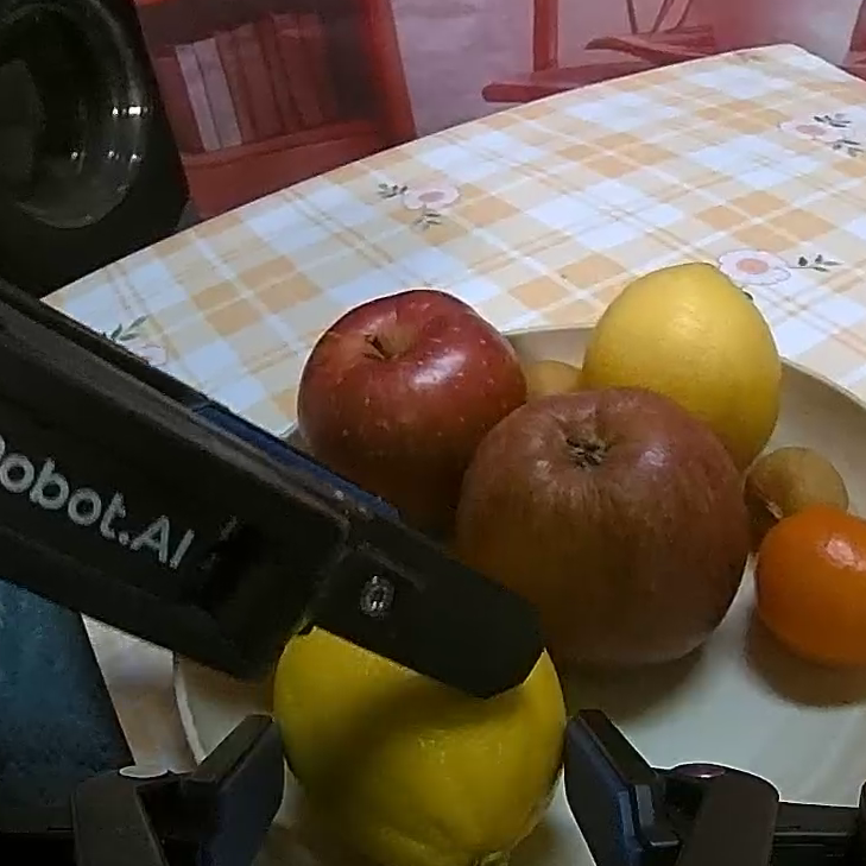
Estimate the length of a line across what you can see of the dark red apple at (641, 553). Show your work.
Actual size ≈ 6.4 cm
Edge pixels: (512, 412), (712, 630)
Apparent size = sqrt((712 - 512)^2 + (630 - 412)^2) = 296 px
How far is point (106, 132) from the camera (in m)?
1.057
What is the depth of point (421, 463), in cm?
20.9
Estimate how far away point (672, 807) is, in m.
0.100
